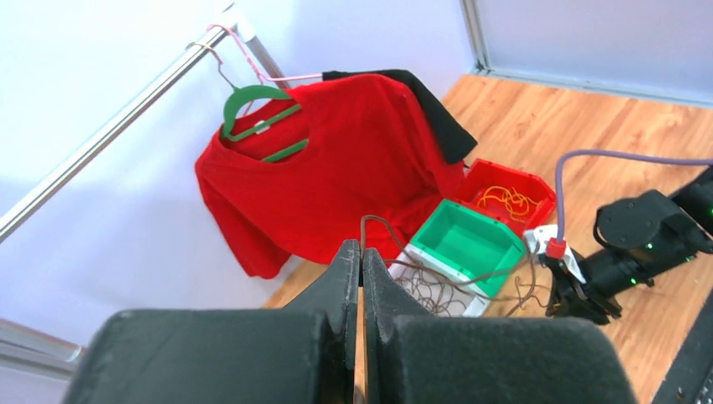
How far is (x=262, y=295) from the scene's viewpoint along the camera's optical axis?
2.937 ft

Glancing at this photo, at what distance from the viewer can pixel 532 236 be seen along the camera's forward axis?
0.458 meters

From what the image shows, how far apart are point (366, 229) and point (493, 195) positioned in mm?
288

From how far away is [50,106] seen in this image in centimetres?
51.0

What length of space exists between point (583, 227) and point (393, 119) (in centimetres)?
42.5

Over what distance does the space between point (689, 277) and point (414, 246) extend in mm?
443

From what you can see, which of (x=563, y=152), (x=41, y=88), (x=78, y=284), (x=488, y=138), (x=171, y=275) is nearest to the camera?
(x=41, y=88)

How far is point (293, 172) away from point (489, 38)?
748 mm

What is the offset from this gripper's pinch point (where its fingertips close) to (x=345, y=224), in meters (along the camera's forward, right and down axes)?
(0.664, -0.039, 0.023)

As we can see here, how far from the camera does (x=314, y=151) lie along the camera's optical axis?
2.015 feet

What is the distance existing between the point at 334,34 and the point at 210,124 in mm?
321

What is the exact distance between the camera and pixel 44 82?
0.497 m

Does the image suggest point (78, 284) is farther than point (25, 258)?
Yes

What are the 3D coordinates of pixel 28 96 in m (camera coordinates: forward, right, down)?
(0.491, -0.458, -0.149)

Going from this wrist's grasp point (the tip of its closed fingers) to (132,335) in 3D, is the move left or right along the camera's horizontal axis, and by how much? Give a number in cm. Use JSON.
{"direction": "left", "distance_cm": 2.0}

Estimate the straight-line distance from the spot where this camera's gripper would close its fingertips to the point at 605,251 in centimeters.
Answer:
39.8

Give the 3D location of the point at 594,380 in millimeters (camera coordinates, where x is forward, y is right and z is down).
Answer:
(31, 20, 15)

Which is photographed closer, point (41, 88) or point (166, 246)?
point (41, 88)

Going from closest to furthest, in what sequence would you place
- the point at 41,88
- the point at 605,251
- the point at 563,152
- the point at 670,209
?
the point at 670,209, the point at 605,251, the point at 41,88, the point at 563,152

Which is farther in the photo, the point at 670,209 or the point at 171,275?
the point at 171,275

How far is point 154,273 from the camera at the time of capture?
0.696 m

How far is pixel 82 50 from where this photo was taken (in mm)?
512

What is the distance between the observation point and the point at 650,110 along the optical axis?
2.487 ft

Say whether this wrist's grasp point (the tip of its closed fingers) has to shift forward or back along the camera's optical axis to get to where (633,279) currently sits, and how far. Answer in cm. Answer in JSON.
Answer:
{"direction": "forward", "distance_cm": 25.0}

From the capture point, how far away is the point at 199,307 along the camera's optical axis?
790 mm

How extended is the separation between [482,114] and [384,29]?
335 millimetres

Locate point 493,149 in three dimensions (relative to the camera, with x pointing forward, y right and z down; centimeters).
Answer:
(87.8, 31.8, -13.7)
